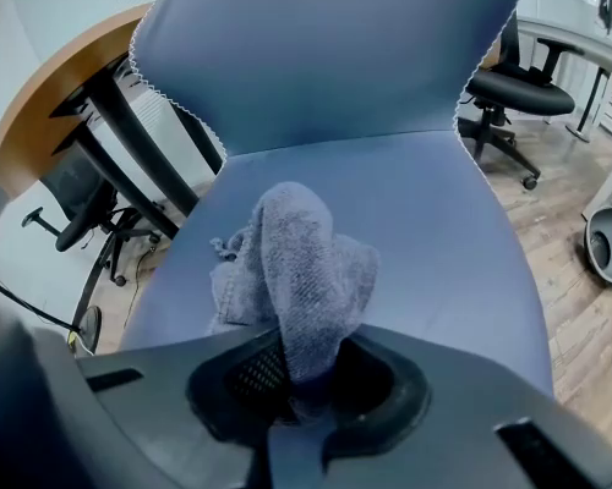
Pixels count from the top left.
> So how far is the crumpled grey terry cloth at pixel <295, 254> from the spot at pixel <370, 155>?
Around 177 millimetres.
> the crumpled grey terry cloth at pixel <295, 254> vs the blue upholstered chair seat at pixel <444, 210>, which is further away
The blue upholstered chair seat.
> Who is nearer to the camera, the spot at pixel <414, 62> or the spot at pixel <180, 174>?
The spot at pixel <414, 62>.
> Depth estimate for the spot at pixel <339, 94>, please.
Around 173 millimetres.
